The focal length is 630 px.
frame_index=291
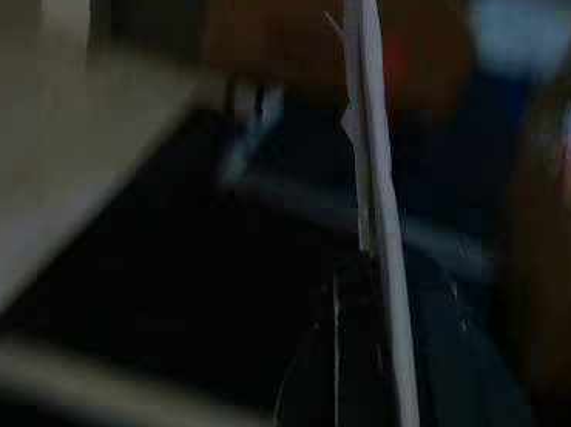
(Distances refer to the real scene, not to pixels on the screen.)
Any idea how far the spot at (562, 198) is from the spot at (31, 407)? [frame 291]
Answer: I'd say 91.9 centimetres.
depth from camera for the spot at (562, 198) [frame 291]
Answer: About 107.7 centimetres from the camera.
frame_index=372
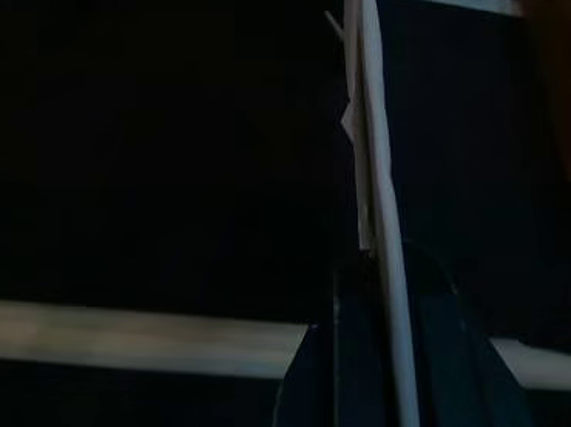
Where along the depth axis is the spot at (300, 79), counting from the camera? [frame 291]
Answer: About 101.6 centimetres from the camera.
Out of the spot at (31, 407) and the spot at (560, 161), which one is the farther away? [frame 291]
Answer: Farther: the spot at (560, 161)
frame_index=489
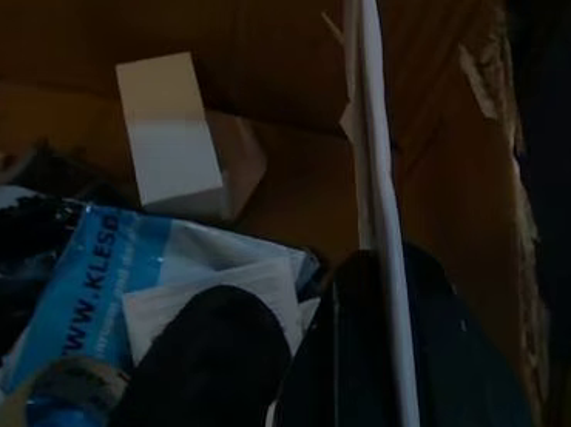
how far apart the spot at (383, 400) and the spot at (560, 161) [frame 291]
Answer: It comes to 116.0 centimetres.
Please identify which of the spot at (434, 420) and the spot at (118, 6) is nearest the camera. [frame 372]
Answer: The spot at (434, 420), it seems.
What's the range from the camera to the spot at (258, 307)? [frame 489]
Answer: That's 32.0 centimetres.
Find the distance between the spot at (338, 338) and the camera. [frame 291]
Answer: 7.6 centimetres or so.
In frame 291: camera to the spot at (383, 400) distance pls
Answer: Around 7.0 centimetres.
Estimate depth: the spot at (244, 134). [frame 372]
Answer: About 83.5 centimetres from the camera.
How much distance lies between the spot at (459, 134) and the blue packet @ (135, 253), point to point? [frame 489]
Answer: I'd say 18.6 centimetres.
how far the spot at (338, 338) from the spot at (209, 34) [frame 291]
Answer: It's about 95.9 centimetres.
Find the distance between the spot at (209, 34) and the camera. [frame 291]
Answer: 97.9 centimetres, roughly.
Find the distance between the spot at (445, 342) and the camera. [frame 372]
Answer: Depth: 7.3 centimetres.
